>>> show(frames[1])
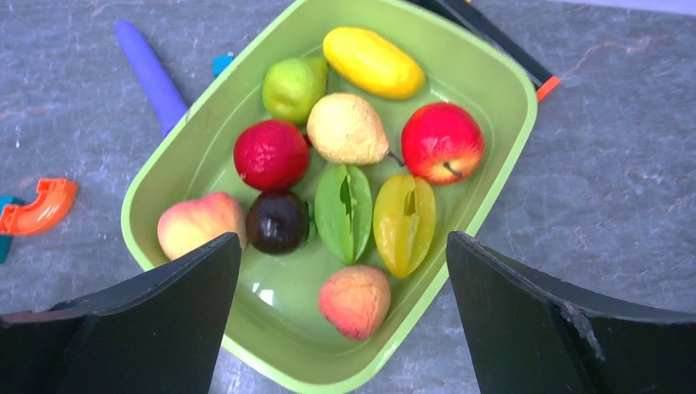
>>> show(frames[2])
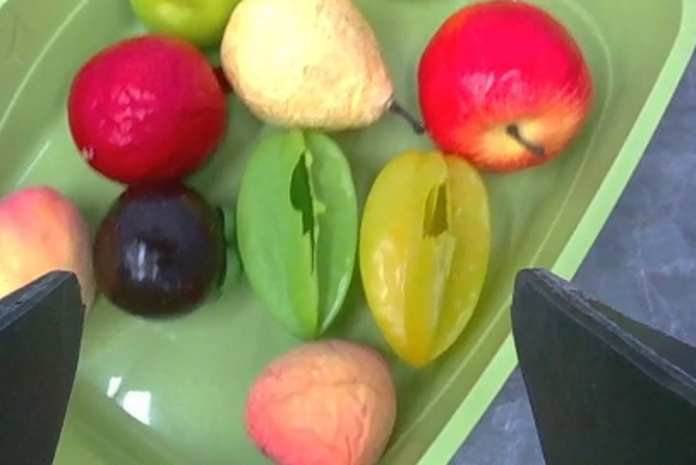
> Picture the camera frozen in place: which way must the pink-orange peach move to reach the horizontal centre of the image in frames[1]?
right
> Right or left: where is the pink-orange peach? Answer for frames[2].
left
